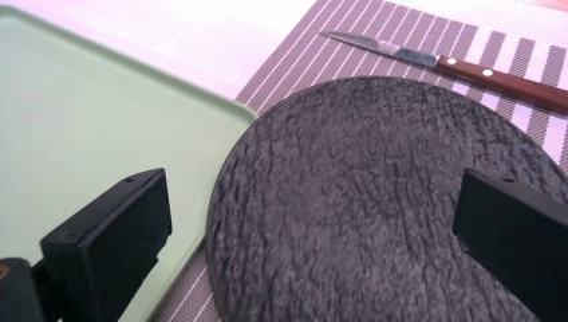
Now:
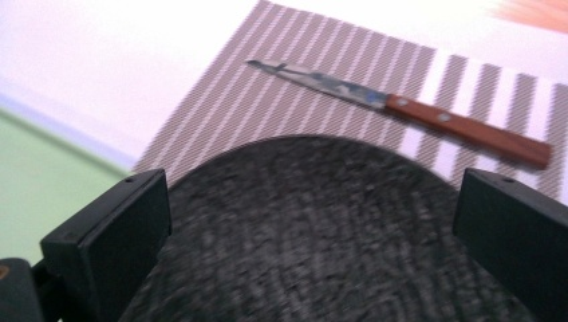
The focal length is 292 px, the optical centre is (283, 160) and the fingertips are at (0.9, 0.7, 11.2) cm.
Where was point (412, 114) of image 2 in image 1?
[460, 70]
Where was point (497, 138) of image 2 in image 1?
[534, 88]
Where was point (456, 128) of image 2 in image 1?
[498, 80]
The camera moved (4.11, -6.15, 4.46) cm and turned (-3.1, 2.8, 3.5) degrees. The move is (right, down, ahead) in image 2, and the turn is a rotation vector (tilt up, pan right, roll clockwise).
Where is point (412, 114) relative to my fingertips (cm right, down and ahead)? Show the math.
In image 1: (460, 70)
Lens distortion: small
With the camera's turn undone = (460, 70) rotated by (3.1, -2.8, -3.5) degrees = (438, 45)
Shift in y = 45 - 114 = -69 px
Pixels from centre = 45 - 160 = -115 px
Depth = (focal length · move down - pixels from centre · move ahead) / shift = (292 · (-6.15) - (-115) · 4.46) / (-69) = (-1795.8 - (-512.9)) / (-69) = -1282.9 / (-69) = 18.6 cm
Right of the camera = (x - centre x) · depth / focal length = (412 - 283) · 18.6 / 292 = 8.2 cm
Down from the camera = (y - centre y) · depth / focal length = (114 - 160) · 18.6 / 292 = -2.9 cm
Offset = (right, down, depth) - fingertips = (8.2, -2.9, 18.6) - (0.9, 0.7, 11.2) = (7.3, -3.6, 7.4) cm
Between the fingers? no
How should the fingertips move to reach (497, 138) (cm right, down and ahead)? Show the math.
In image 1: (534, 88)
Lens distortion: small
With the camera's turn undone = (534, 88) rotated by (3.1, -2.8, -3.5) degrees = (509, 60)
Shift in y = 60 - 138 = -78 px
Pixels from centre = 60 - 160 = -100 px
Depth = (focal length · move down - pixels from centre · move ahead) / shift = (292 · (-6.15) - (-100) · 4.46) / (-78) = (-1795.8 - (-446)) / (-78) = -1349.8 / (-78) = 17.3 cm
Right of the camera = (x - centre x) · depth / focal length = (497 - 283) · 17.3 / 292 = 12.7 cm
Down from the camera = (y - centre y) · depth / focal length = (138 - 160) · 17.3 / 292 = -1.3 cm
Offset = (right, down, depth) - fingertips = (12.7, -1.3, 17.3) - (0.9, 0.7, 11.2) = (11.8, -2.0, 6.1) cm
Between the fingers? no
